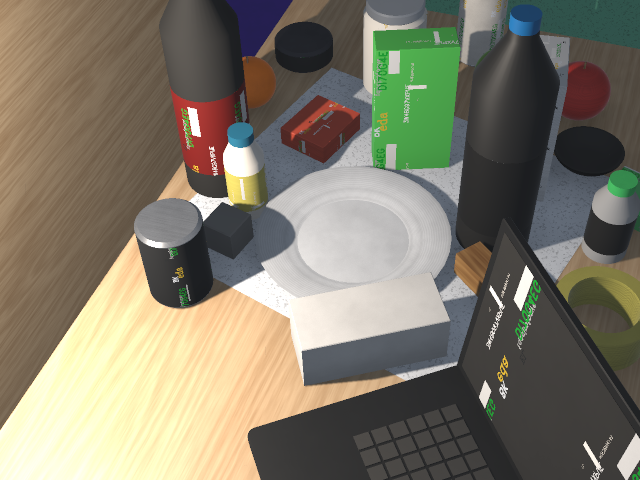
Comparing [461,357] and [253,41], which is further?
[253,41]

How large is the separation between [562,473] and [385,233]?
0.401 metres

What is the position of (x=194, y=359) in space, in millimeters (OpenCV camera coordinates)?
(-136, 130, 1009)

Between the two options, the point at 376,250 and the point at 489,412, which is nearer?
the point at 489,412

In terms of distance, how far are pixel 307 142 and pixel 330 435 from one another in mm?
425

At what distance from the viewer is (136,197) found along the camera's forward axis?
5.355 ft

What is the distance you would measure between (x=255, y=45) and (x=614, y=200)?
2068mm

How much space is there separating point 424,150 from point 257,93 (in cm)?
24.4

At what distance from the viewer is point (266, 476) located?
899mm

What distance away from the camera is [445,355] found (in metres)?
0.999

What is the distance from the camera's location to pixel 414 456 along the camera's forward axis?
0.907 metres

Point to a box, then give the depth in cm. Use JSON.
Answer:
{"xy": [320, 128], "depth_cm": 121.5}

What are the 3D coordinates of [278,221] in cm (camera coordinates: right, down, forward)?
(-5.0, -2.2, 112.8)

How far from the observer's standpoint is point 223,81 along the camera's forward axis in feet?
3.436

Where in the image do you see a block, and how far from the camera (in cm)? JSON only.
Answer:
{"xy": [228, 230], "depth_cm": 107.8}

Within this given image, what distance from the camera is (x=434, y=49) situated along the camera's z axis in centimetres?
106.1

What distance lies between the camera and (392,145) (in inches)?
45.94

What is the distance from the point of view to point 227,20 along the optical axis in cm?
101.3

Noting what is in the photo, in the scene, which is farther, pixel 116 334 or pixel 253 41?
pixel 253 41
